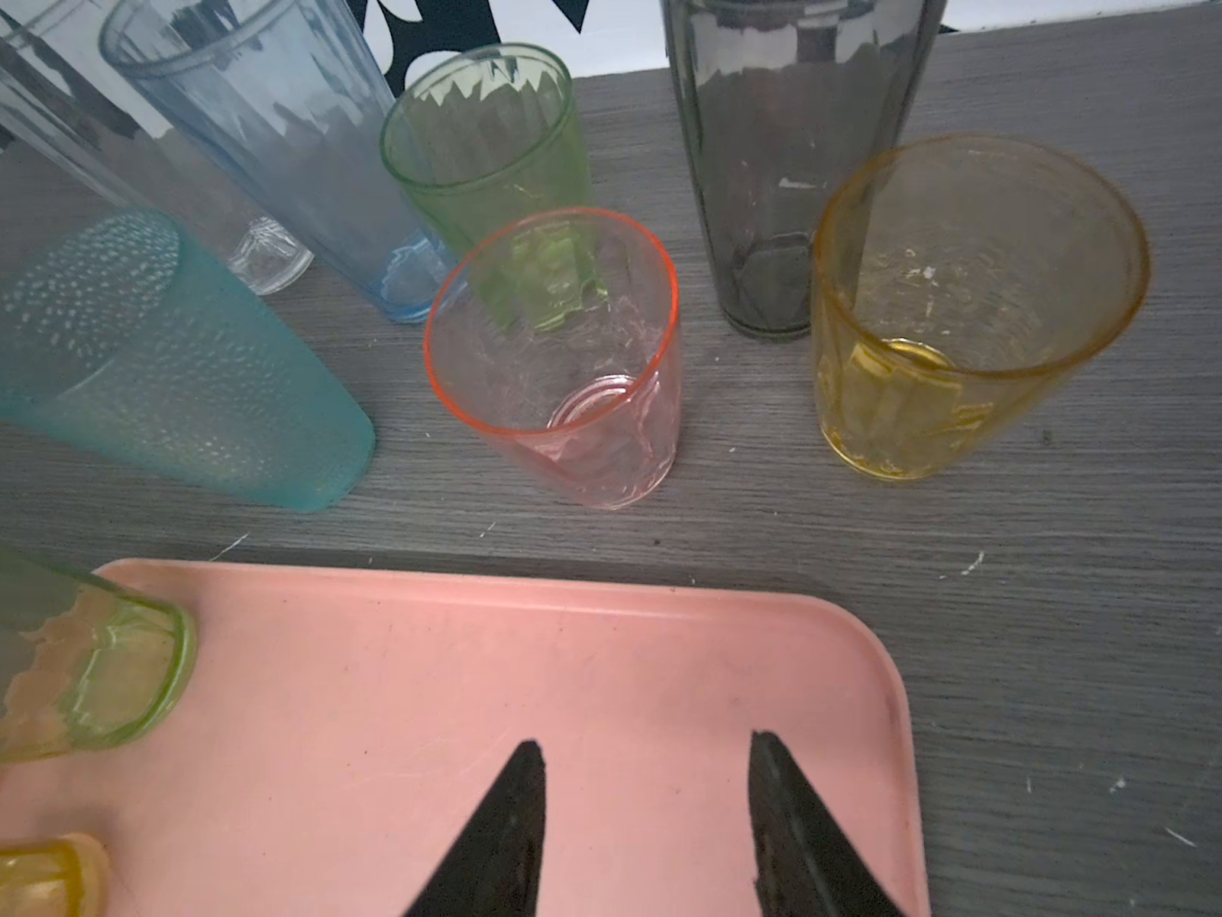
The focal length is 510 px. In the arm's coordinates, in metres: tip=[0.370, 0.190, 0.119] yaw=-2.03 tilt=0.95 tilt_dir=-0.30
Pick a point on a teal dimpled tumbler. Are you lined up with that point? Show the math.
Teal dimpled tumbler: at (162, 356)
Spot straight below the gripper: (708, 746)
Offset right in the image ≈ -0.155 m
Offset up in the image ≈ 0.105 m
Image right, in the arm's axes = (cos(yaw), sin(yaw)) = (cos(-2.03), sin(-2.03)) = (-0.443, -0.896)
Image up, in the arm's axes = (-sin(yaw), cos(yaw)) = (0.896, -0.443)
Move = offset right · image right + offset up · image up = -0.155 · (-0.443, -0.896) + 0.105 · (0.896, -0.443) = (0.163, 0.092) m
Target = tip + move = (0.370, 0.190) + (0.163, 0.092) = (0.533, 0.282) m
Length of the move = √(0.163² + 0.092²) = 0.187 m
Lined up (within 0.02 m)? 0.187 ≥ 0.02, so no
